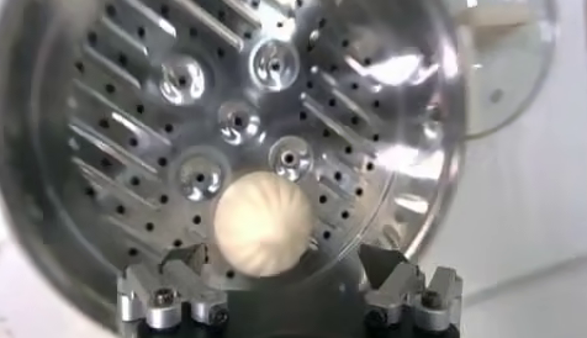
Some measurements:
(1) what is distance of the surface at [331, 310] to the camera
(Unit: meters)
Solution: 0.157 m
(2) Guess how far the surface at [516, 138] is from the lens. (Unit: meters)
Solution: 0.617 m
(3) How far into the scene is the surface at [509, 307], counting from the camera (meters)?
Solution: 0.529 m
